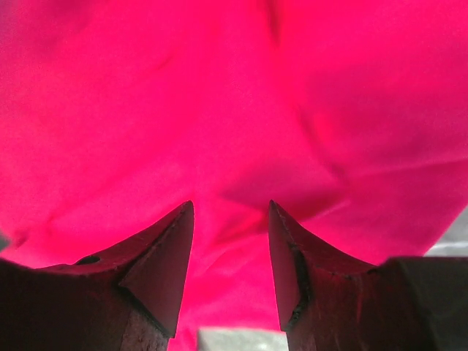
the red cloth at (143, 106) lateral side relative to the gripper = Left.
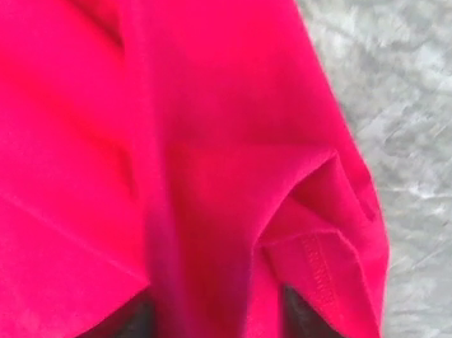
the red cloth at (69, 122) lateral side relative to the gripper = Left.
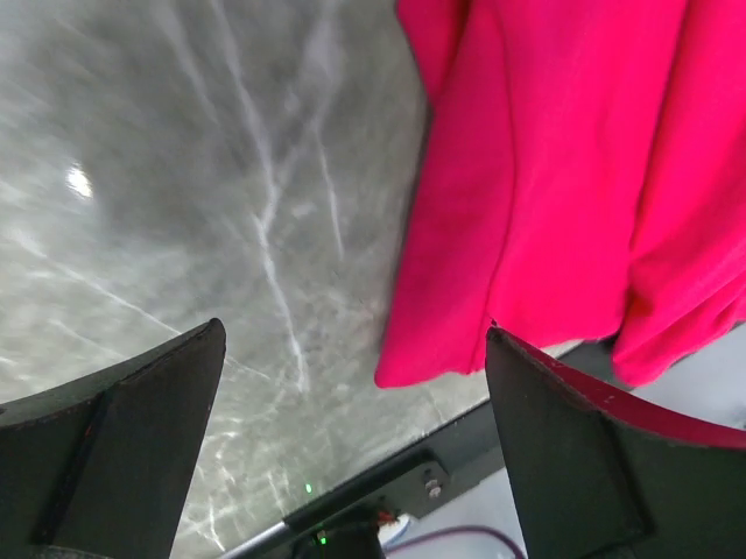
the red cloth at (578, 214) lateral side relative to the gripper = Right.
